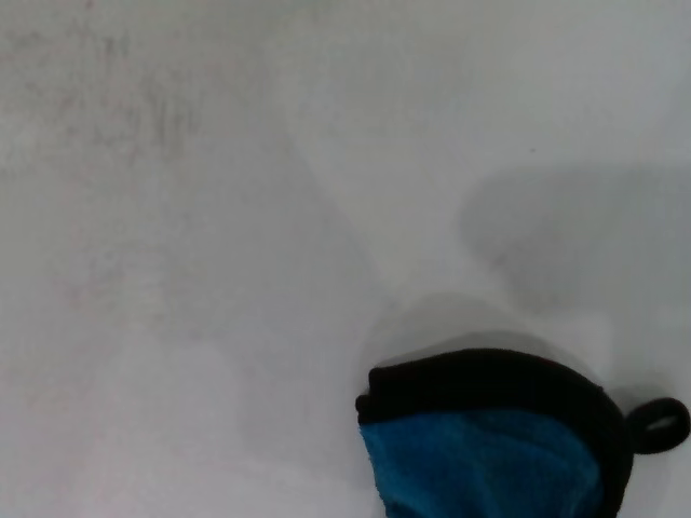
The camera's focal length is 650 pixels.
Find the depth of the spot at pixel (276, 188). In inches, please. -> 9
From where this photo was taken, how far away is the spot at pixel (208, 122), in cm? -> 24
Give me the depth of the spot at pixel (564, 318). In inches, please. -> 9
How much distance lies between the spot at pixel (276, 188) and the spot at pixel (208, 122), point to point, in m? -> 0.03
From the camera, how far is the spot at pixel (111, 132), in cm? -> 24
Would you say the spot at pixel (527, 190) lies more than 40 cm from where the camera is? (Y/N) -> N
